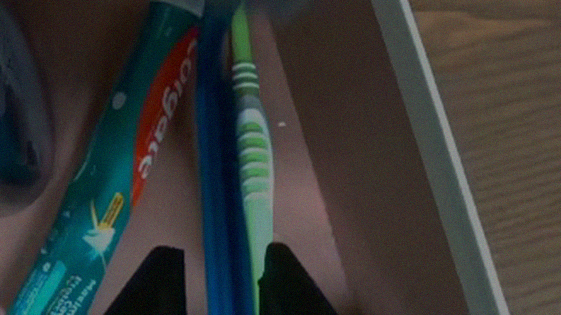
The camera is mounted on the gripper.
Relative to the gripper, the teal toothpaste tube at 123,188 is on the left.
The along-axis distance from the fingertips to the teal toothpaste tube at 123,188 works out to 6.2 cm.
